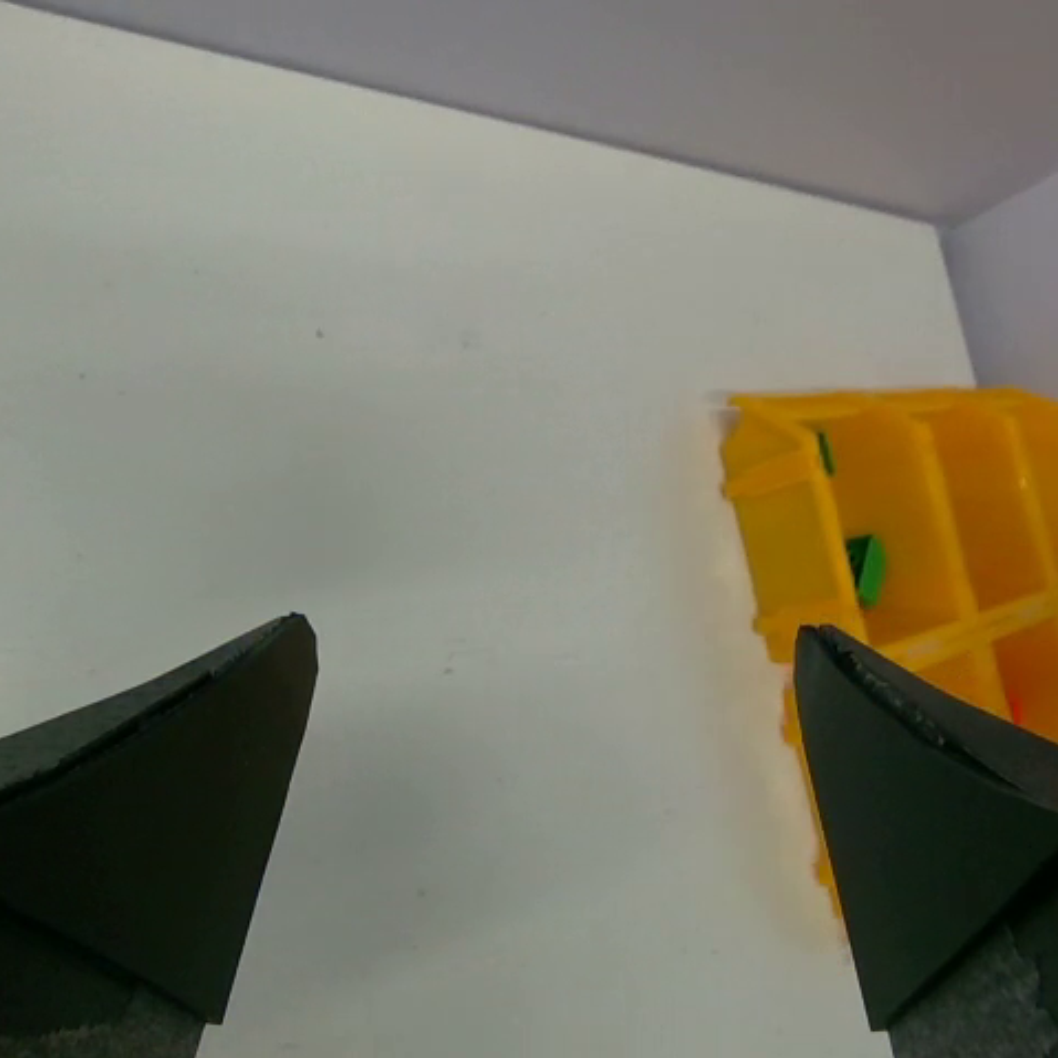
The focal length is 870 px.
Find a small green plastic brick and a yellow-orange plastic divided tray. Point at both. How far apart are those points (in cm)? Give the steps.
Small green plastic brick: at (866, 551), depth ≈ 57.8 cm
Yellow-orange plastic divided tray: at (1019, 513), depth ≈ 63.5 cm
Offset in the image plane ≈ 13.5 cm
Depth offset = 63.5 - 57.8 = 5.7 cm
Distance = √(offset in the image plane² + depth offset²) = √(13.5² + 5.7²) = 14.7 cm
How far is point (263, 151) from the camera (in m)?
0.424
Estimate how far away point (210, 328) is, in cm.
39.2
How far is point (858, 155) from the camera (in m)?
0.648
